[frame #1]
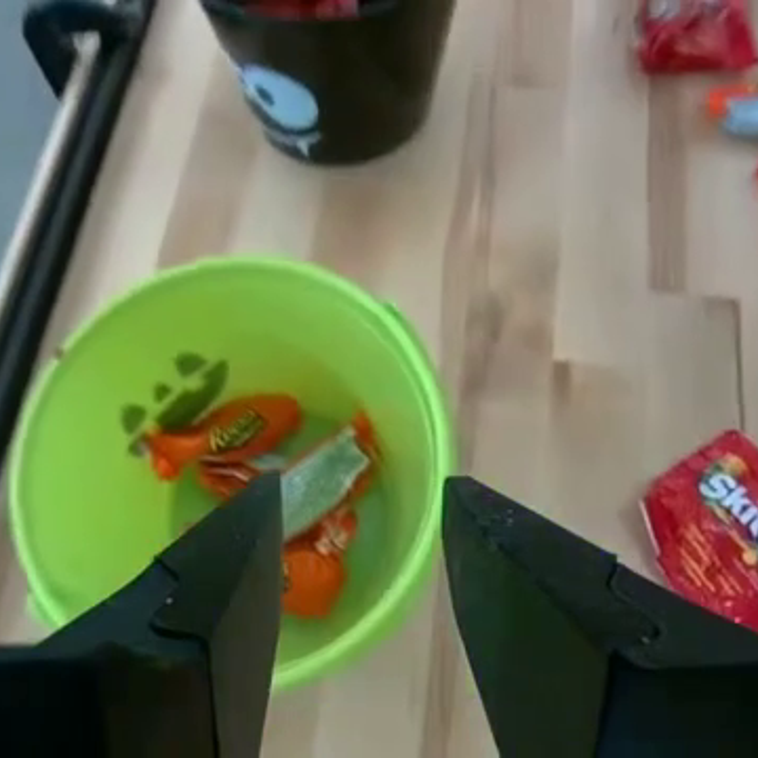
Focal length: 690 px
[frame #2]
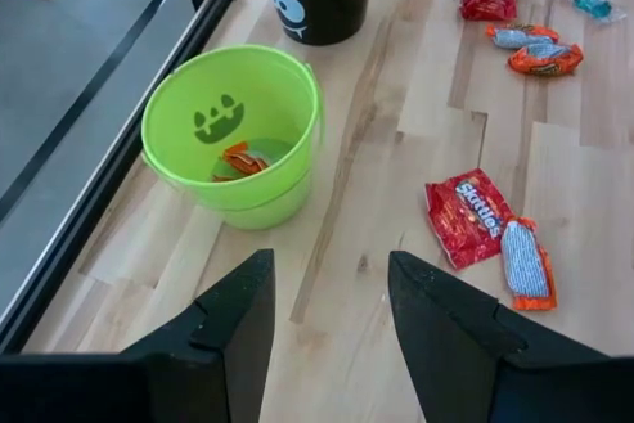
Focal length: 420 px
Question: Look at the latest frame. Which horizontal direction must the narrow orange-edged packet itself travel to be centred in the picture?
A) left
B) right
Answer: A

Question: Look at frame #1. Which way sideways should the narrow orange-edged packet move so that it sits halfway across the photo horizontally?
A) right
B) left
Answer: A

